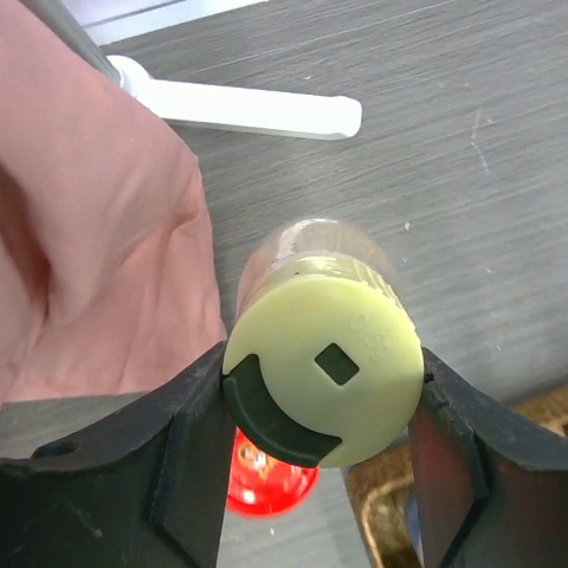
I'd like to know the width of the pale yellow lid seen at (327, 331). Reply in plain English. To fit around the pale yellow lid seen at (327, 331), the fingers should spread 4.6 cm.
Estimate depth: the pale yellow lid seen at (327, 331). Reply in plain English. The camera is separated from the pale yellow lid seen at (327, 331) by 11.6 cm.
